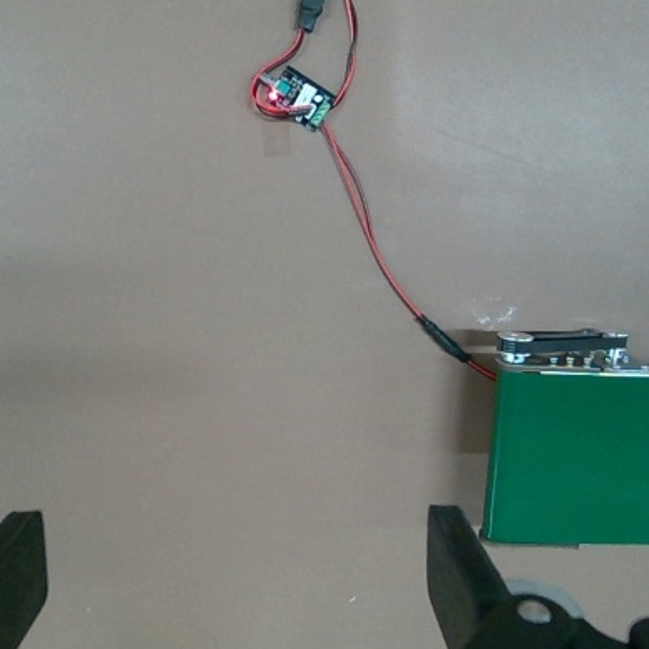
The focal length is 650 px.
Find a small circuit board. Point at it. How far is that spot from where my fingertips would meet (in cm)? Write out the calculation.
Where the fingertips would meet: pixel (240, 523), depth ≈ 16.4 cm
Small circuit board: pixel (296, 91), depth ≈ 53.8 cm
Ahead = object depth − fingertip depth = 53.8 − 16.4 = 37.4 cm
Right of the fingertips ≈ 2.3 cm
Down from the fingertips ≈ -21.8 cm
Straight-line distance = √(ahead² + right² + down²) = √(37.4² + 2.3² + (-21.8)²) = 43.4 cm
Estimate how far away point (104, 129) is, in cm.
54.7
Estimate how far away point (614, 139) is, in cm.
56.4
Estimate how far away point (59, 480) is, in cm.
59.0
